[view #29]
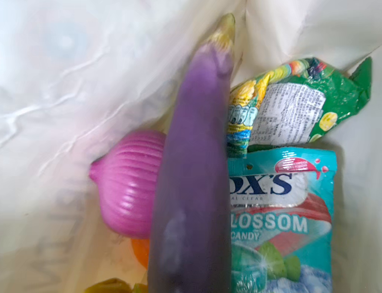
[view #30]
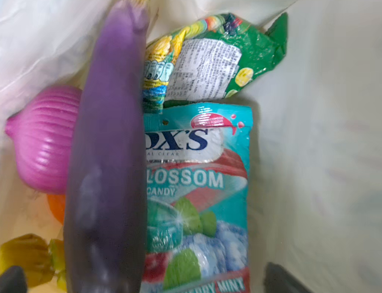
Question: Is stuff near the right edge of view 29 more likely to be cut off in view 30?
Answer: No.

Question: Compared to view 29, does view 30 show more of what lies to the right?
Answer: Yes.

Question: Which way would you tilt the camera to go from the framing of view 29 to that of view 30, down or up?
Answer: Down.

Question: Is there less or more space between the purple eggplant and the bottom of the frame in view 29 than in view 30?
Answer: Less.

